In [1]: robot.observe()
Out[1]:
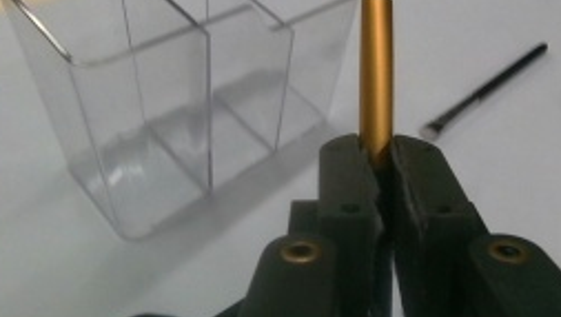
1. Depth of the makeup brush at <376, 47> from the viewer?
8.3 centimeters
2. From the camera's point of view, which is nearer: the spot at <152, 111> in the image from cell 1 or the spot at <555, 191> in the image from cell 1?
the spot at <152, 111> in the image from cell 1
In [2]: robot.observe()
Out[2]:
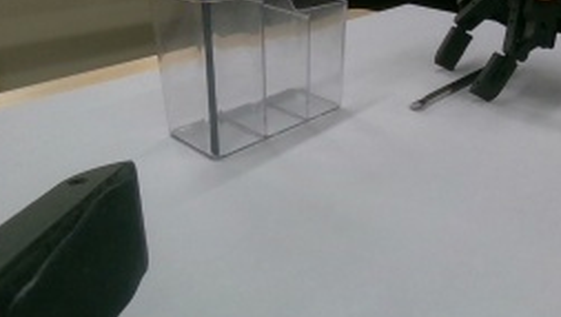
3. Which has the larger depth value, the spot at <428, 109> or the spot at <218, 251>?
the spot at <428, 109>
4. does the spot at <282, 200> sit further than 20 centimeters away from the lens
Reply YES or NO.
YES
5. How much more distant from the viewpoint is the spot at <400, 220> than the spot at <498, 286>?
4.5 centimeters
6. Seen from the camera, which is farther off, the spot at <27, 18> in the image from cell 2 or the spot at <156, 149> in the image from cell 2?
the spot at <27, 18> in the image from cell 2
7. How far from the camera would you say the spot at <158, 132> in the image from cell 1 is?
17.8 centimeters
